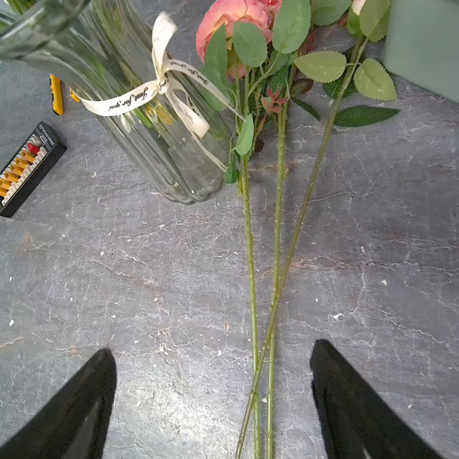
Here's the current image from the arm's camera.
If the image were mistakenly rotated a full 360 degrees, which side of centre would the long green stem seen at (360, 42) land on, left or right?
Right.
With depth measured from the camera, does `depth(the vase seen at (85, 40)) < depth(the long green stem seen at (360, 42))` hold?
Yes.
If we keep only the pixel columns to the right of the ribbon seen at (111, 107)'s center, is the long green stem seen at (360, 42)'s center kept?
Yes.
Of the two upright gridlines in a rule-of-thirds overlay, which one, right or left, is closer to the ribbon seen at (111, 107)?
Left.
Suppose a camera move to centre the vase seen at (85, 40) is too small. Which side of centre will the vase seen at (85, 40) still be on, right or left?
Left.
